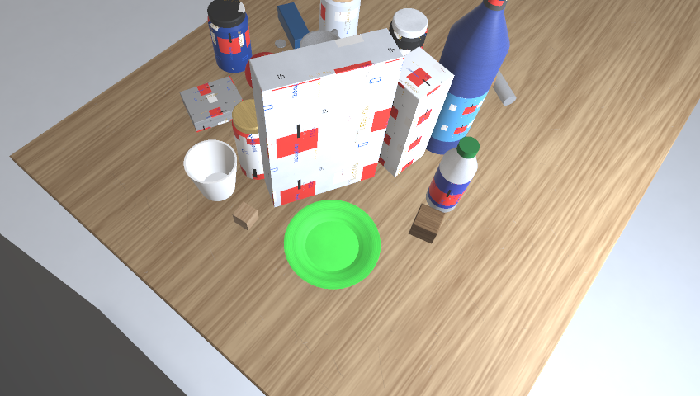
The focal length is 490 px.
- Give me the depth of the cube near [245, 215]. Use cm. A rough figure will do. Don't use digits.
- Seventy-seven centimetres.
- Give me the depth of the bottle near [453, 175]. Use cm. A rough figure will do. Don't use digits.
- Seventy-three centimetres.
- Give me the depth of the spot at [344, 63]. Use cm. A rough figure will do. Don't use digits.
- Fifty-nine centimetres.
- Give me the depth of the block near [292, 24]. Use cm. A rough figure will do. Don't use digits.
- Ninety-six centimetres.
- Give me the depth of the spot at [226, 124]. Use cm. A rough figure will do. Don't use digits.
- Eighty-eight centimetres.
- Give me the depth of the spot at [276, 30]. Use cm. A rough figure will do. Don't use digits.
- One hundred centimetres.
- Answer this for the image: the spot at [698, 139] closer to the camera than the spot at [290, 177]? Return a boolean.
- False
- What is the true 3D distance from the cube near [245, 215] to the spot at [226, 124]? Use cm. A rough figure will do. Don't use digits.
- Twenty centimetres.
